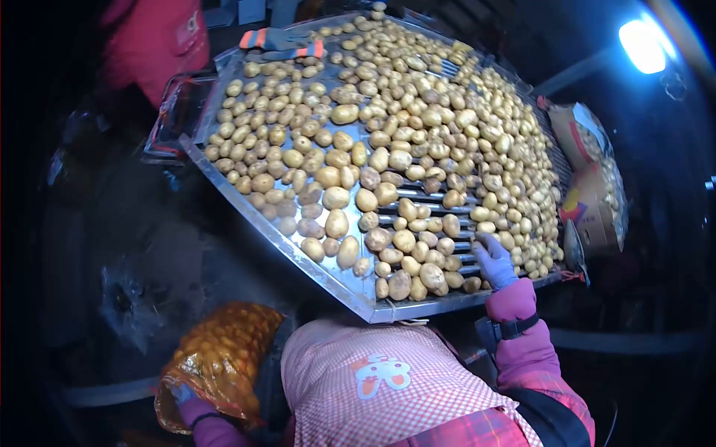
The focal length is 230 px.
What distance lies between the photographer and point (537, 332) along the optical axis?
0.960 ft

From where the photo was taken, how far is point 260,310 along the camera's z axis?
87.3 cm

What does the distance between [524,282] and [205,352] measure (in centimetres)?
77.1

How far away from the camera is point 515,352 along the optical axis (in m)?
0.295

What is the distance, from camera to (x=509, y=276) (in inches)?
14.11

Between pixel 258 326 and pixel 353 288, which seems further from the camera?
pixel 258 326

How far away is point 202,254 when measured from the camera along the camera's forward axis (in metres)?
0.905

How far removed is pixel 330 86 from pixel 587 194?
1014 millimetres

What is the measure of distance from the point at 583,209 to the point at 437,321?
3.278ft

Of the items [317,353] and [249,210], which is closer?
[249,210]

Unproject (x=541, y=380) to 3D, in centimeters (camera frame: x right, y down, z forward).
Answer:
(22.3, 19.2, 19.5)

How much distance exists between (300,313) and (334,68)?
1076 mm

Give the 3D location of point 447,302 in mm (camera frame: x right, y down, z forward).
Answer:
(156, 141, 451)

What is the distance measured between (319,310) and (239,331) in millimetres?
507

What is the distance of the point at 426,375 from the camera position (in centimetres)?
22.7

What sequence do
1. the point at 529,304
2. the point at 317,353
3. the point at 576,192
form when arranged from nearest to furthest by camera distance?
1. the point at 529,304
2. the point at 317,353
3. the point at 576,192

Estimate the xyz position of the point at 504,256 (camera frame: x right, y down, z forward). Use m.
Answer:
(0.247, 0.039, 0.378)

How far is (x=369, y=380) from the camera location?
23.3 centimetres

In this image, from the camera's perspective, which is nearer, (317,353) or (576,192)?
(317,353)

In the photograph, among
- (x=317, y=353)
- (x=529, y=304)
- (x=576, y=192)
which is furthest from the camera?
(x=576, y=192)

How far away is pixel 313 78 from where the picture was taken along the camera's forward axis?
0.484m

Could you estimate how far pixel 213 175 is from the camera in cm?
34.7

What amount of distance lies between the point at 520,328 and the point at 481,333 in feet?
0.251
